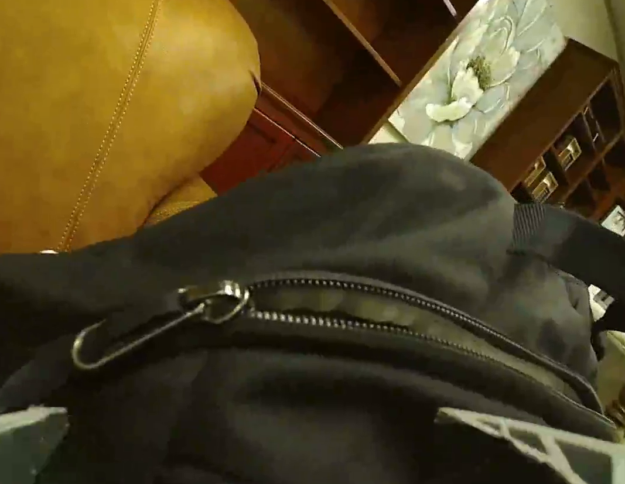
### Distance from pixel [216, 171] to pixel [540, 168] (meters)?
2.39 metres

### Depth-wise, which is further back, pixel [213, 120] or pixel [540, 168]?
pixel [540, 168]

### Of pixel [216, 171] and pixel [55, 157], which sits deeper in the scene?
pixel [216, 171]

